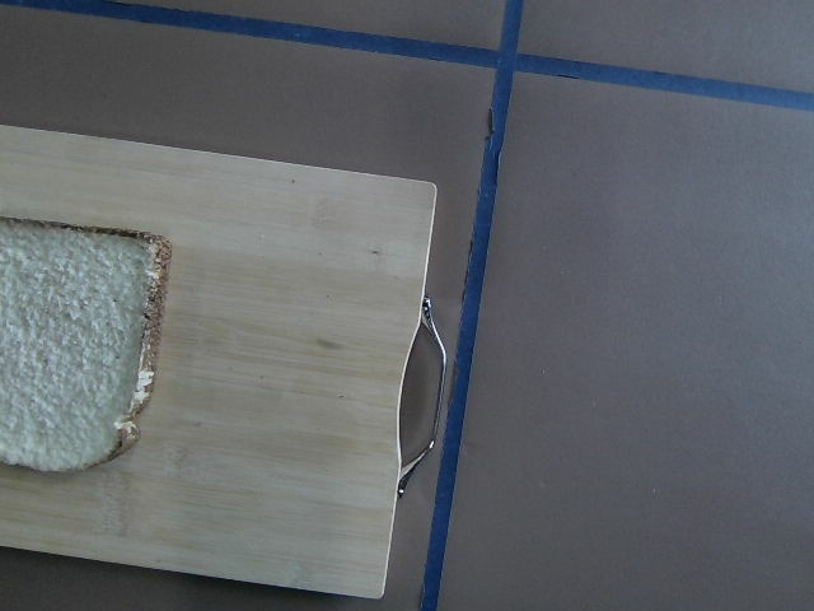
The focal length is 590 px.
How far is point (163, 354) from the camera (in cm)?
34.5
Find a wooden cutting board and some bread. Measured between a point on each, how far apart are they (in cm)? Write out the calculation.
Wooden cutting board: at (258, 477), depth ≈ 34.7 cm
Bread: at (80, 287), depth ≈ 33.9 cm
Offset across the image ≈ 15.1 cm
Depth offset = 34.7 - 33.9 = 0.8 cm
Total distance = √(offset across the image² + depth offset²) = √(15.1² + 0.8²) = 15.1 cm
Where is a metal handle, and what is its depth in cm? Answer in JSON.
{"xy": [427, 323], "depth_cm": 35.3}
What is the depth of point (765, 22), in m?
0.350
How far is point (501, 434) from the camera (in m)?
0.356
